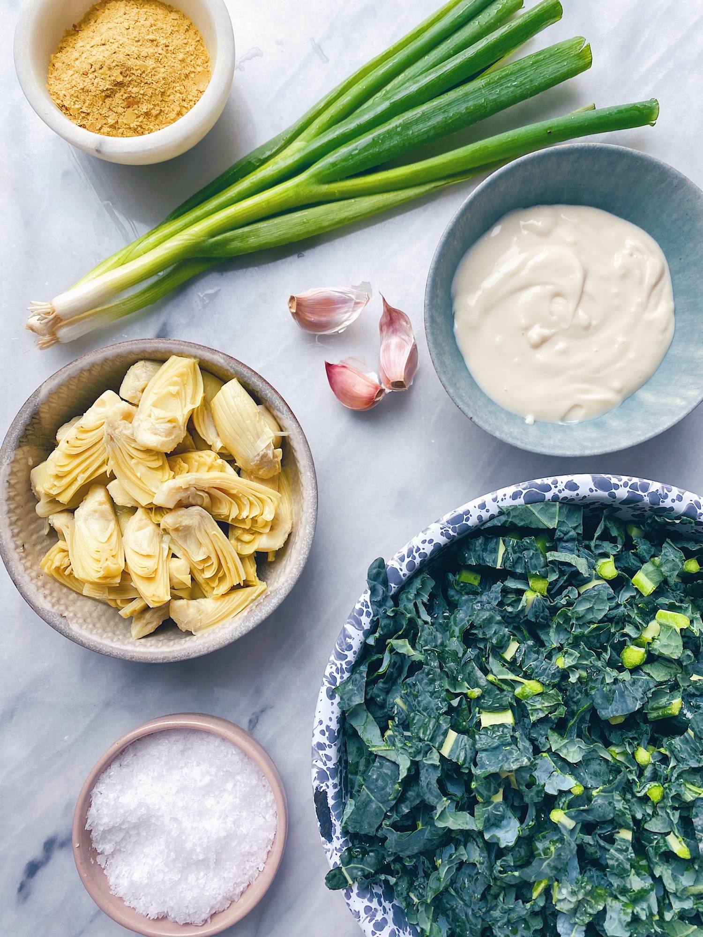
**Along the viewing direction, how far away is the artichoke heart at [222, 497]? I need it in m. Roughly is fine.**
0.38 m

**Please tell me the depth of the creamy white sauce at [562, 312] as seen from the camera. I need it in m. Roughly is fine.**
0.39 m

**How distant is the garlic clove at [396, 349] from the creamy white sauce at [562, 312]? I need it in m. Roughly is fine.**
0.07 m

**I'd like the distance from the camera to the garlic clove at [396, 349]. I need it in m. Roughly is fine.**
0.41 m

